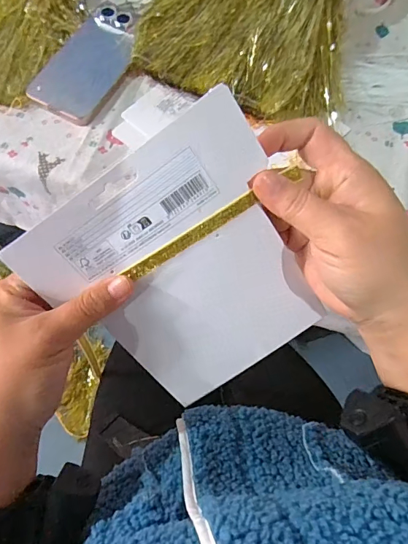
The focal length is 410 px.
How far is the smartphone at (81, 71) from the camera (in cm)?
42.7
